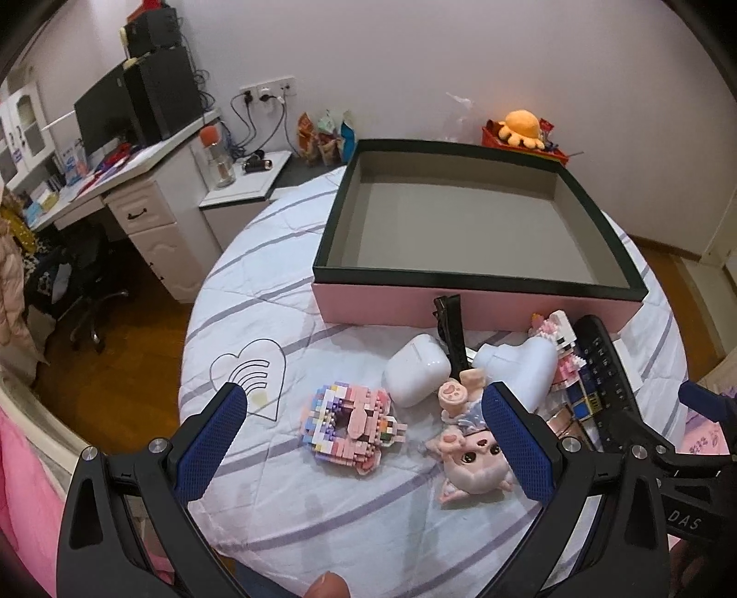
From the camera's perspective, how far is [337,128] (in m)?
0.948

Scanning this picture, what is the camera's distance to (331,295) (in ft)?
0.650

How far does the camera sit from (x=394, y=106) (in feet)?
3.071

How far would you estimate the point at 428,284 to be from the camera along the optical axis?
0.587 ft

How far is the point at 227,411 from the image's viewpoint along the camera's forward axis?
89mm

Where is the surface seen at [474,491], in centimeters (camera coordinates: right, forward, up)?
(6.3, 12.4, -10.5)

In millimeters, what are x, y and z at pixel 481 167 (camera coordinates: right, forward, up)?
(156, 318, 177)

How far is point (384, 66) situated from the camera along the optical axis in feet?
2.624

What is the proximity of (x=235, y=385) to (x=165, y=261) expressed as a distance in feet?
3.826

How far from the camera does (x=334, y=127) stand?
3.098 feet

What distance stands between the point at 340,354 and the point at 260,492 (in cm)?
11.6

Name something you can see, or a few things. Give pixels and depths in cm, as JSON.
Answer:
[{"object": "white earbud case", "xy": [416, 370], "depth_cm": 16.5}, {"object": "black hair clip", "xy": [454, 331], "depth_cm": 17.0}, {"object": "white bottle", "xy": [520, 367], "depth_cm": 14.4}, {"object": "pastel brick model", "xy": [350, 426], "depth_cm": 15.1}, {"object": "pink doll", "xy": [470, 452], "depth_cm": 13.1}]

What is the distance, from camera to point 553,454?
0.059m

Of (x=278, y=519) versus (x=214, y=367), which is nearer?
(x=278, y=519)

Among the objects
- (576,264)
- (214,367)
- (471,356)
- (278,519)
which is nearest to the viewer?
(278,519)

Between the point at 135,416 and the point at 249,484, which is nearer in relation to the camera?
the point at 249,484

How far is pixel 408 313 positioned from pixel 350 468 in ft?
0.377

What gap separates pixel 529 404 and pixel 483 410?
0.164 ft
